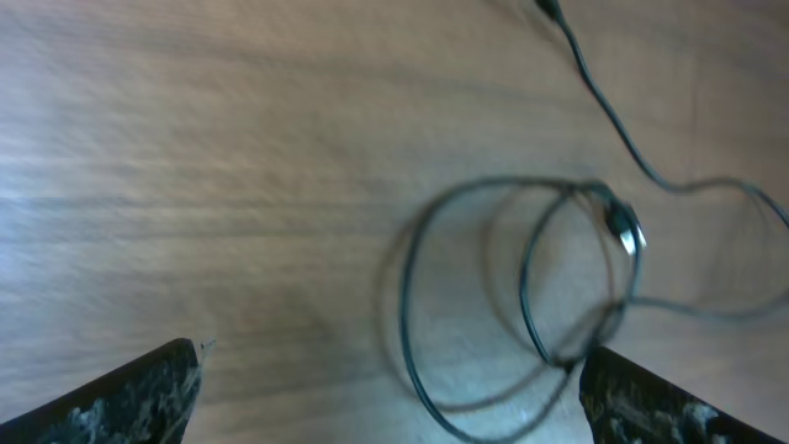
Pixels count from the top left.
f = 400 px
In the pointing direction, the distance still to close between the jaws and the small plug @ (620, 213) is 14.9 cm.
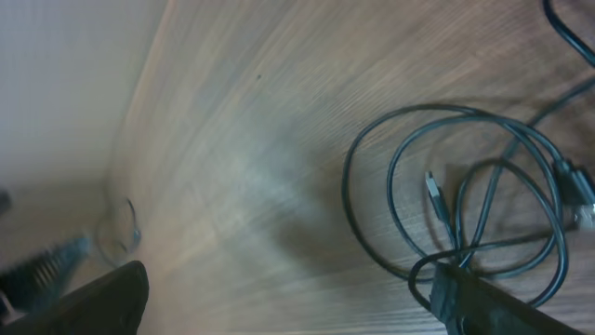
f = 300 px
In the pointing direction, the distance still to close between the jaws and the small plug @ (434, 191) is 8.6 cm.
